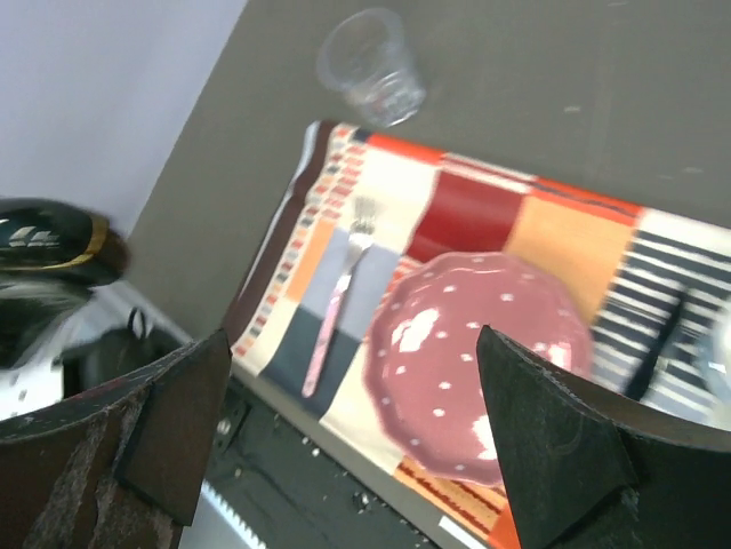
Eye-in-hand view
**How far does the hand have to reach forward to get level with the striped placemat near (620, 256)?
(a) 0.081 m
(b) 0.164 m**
b

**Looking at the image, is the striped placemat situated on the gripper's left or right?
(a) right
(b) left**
a

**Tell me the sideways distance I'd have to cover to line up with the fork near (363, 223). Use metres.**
right 0.003 m

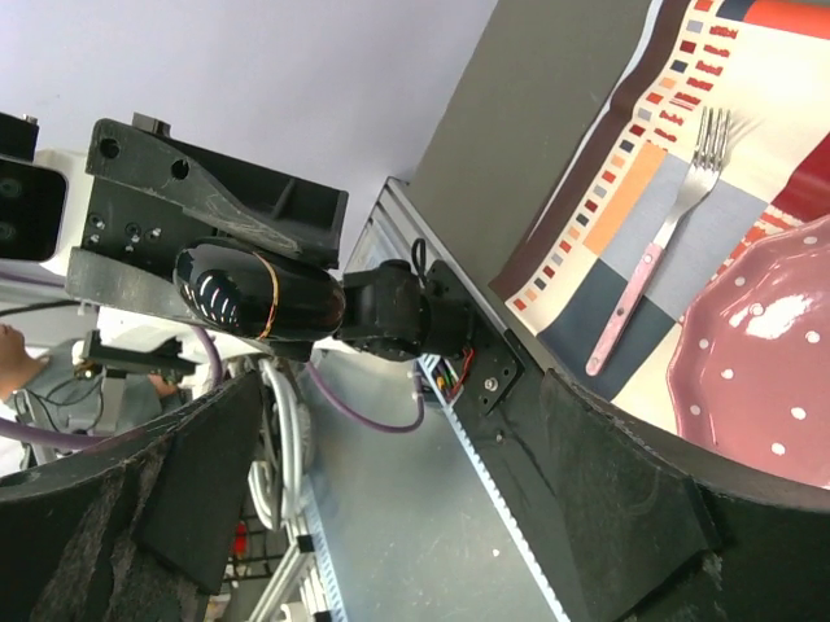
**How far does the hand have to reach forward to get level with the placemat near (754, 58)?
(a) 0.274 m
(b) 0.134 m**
a

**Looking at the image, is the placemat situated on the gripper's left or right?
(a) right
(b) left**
a

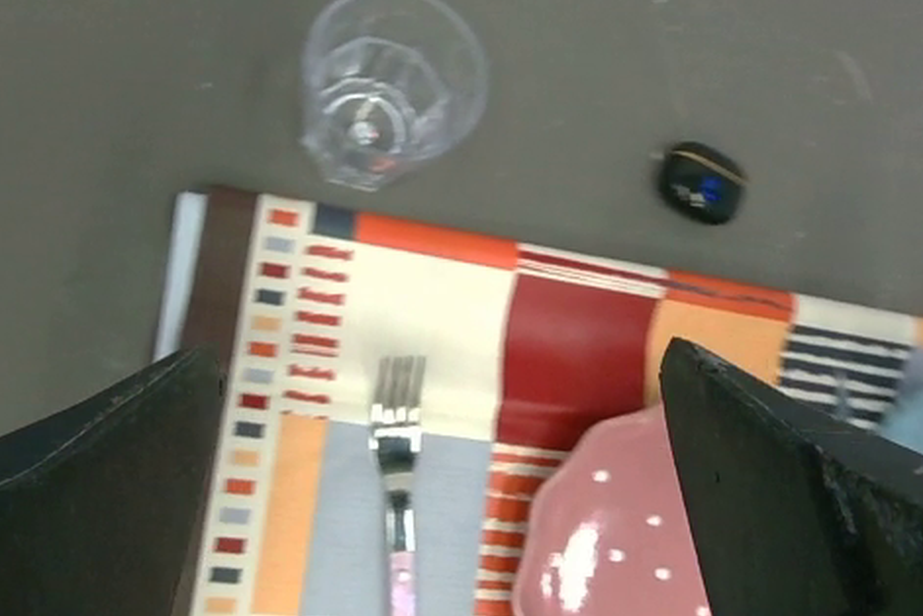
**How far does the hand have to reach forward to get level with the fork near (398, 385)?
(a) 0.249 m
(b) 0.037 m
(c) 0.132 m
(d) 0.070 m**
c

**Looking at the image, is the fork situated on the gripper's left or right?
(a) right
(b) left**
b

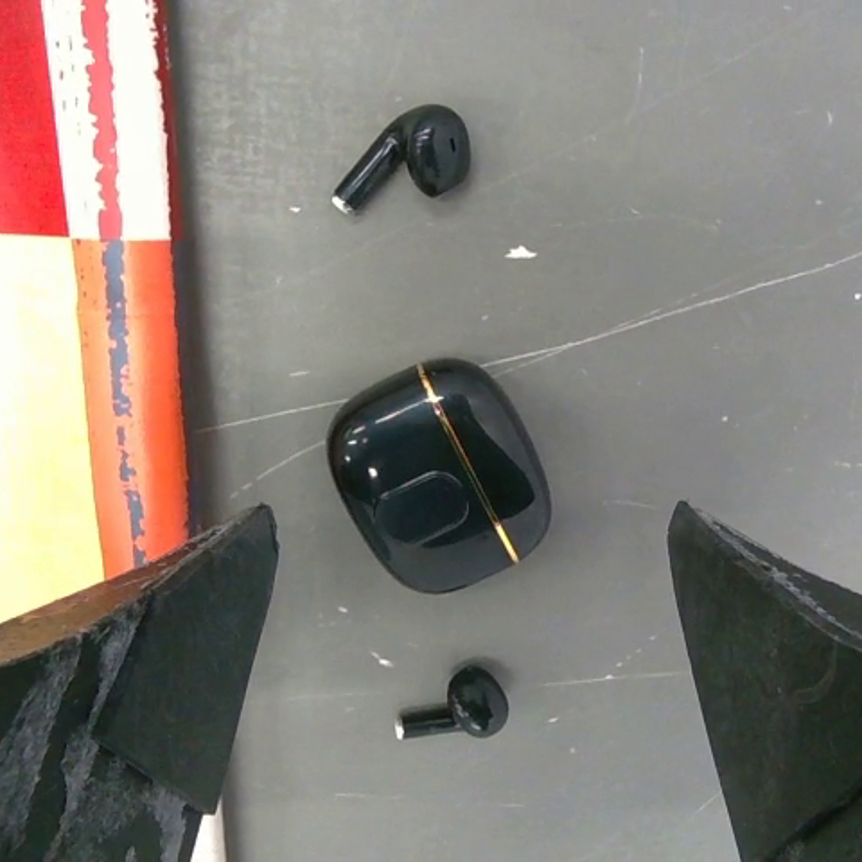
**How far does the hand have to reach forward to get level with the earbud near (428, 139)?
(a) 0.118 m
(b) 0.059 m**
b

